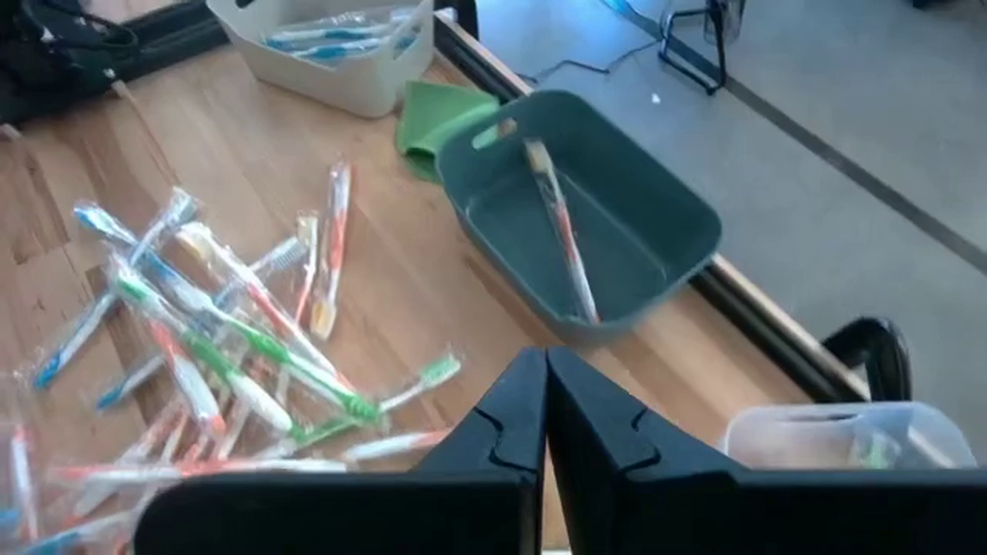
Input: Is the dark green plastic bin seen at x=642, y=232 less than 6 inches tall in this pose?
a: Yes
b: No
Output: a: Yes
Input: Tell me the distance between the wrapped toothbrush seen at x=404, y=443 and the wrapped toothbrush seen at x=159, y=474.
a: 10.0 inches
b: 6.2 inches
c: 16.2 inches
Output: b: 6.2 inches
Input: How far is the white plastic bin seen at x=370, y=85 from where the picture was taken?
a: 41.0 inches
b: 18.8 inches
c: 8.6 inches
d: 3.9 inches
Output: b: 18.8 inches
